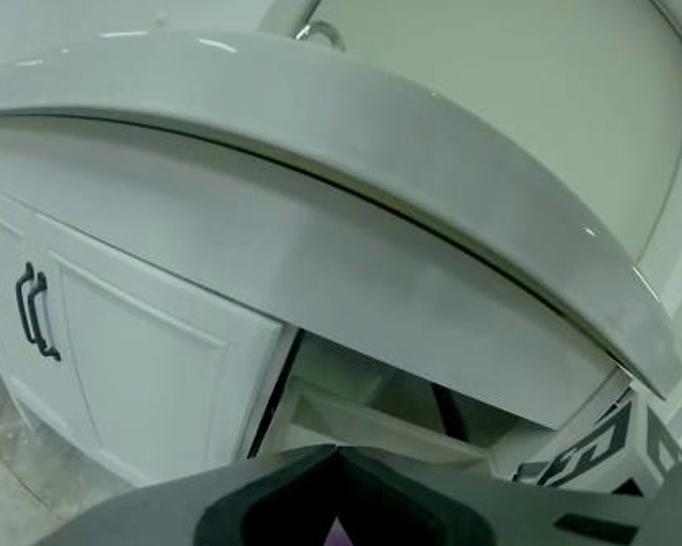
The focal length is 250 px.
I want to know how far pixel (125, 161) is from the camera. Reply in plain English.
The depth is 0.134m.

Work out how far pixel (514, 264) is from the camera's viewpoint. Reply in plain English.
0.102m.

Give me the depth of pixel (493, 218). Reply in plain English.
The depth is 0.097m.

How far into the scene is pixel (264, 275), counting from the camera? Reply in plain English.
Approximately 0.150m.

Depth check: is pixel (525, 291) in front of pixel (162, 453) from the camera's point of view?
yes

